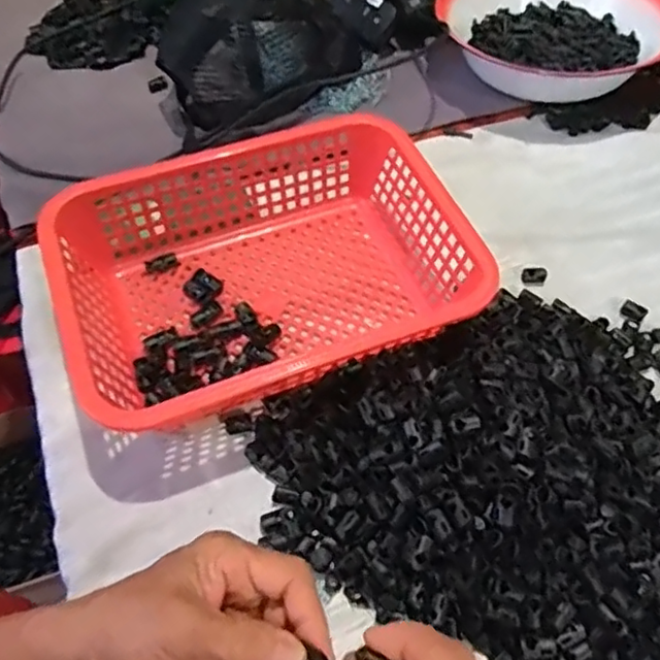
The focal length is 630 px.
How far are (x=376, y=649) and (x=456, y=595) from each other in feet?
0.379

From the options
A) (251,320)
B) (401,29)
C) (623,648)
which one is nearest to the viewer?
(623,648)

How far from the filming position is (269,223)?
1.860 feet

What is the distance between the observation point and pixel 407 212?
0.533 metres

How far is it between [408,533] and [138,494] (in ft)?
0.614

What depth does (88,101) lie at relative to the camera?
0.663m

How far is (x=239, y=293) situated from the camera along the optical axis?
53.5cm

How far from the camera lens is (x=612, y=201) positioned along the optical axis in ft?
1.981

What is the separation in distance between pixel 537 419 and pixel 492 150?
329mm

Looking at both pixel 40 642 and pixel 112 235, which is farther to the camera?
pixel 112 235

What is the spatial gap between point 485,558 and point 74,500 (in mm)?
275

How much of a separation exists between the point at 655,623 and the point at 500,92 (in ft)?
1.734

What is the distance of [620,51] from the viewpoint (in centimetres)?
68.6

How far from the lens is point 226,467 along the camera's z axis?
0.451 m

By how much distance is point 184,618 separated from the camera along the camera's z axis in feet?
0.891

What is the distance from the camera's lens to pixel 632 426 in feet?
1.455

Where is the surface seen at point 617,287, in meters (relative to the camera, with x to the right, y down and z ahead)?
(0.250, -0.037, 0.551)

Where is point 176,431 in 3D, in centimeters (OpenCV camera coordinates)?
(-11.2, 7.5, 46.4)

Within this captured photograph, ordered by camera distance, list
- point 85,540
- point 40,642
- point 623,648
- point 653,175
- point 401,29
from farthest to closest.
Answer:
point 401,29 → point 653,175 → point 85,540 → point 623,648 → point 40,642

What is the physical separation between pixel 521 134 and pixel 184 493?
1.613ft

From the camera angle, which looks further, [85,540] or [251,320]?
[251,320]

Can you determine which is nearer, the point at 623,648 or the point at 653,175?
the point at 623,648

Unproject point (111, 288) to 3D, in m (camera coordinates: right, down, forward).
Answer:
(-0.180, -0.034, 0.520)
